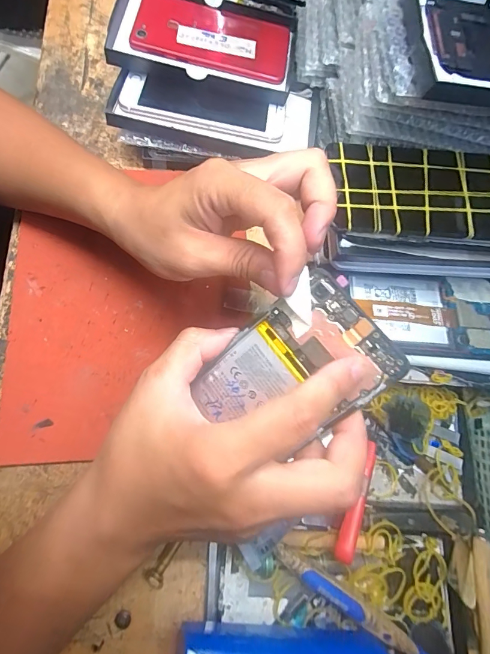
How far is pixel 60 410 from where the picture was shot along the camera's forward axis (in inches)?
11.17

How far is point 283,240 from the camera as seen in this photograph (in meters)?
0.181

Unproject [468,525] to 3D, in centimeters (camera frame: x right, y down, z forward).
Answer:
(16.8, 14.9, 32.6)

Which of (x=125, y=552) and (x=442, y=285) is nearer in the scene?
(x=125, y=552)

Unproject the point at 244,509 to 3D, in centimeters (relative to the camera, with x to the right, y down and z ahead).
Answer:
(-0.2, 8.2, 18.2)

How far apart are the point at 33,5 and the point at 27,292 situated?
66.7 cm

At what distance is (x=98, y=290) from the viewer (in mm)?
305

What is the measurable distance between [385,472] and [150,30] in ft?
1.473

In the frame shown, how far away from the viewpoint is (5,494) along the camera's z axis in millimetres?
270

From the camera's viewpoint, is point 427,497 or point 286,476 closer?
point 286,476

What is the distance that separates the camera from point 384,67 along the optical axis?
25.3 cm

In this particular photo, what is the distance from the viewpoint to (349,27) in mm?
310

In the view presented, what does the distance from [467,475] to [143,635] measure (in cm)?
27.5

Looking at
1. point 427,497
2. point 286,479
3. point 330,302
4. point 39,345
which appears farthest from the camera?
point 427,497

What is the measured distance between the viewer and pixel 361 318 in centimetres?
20.5

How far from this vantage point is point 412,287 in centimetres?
33.5

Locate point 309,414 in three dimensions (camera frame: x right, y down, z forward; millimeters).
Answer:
(27, 38, 176)

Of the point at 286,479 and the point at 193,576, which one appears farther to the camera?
the point at 193,576

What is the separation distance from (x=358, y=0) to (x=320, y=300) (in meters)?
0.291

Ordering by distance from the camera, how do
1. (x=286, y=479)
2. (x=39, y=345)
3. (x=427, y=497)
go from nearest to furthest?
(x=286, y=479) < (x=39, y=345) < (x=427, y=497)

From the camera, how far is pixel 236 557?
0.962 ft

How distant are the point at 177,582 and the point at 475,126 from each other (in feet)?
1.354

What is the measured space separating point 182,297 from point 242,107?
0.199 m
